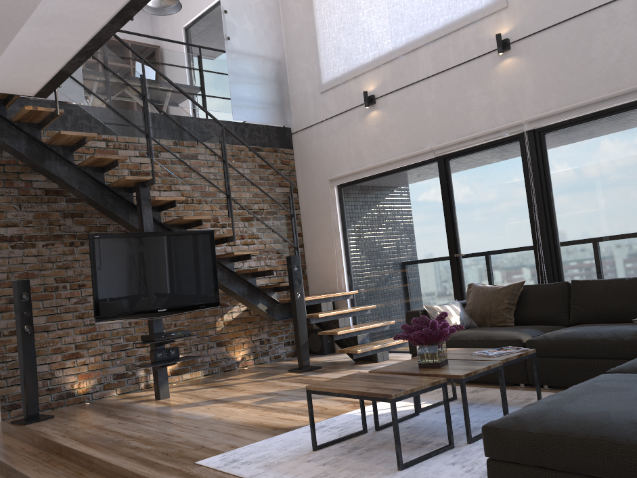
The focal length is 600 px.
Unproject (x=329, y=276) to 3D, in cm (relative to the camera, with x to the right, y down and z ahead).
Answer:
(14, 47, 748)

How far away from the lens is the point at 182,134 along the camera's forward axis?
18.9ft

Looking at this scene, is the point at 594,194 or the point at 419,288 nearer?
the point at 594,194

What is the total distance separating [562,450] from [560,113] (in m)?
3.94

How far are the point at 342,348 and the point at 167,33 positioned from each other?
6.66 meters

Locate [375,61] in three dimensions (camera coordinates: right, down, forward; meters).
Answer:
(0.64, -1.99, 6.75)

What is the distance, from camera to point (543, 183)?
536 cm

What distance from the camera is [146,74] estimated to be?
22.2 feet

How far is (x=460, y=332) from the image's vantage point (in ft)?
15.6

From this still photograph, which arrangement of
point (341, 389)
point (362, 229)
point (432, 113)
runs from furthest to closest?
point (362, 229) > point (432, 113) > point (341, 389)

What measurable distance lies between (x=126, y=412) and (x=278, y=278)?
113 inches

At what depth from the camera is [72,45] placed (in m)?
4.06

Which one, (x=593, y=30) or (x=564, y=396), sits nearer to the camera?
(x=564, y=396)

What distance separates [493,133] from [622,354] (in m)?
2.63

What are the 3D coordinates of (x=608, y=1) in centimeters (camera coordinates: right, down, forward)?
(235, -192, 483)

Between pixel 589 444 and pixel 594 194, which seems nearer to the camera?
pixel 589 444

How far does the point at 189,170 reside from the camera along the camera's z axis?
227 inches

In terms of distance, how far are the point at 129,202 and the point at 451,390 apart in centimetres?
346

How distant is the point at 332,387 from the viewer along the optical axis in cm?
312

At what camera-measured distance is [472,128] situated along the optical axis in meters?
5.84

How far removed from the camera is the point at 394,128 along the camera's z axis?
6583 millimetres

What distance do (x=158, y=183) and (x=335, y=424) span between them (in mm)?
3822

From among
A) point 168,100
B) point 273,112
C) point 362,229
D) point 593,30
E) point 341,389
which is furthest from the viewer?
point 273,112
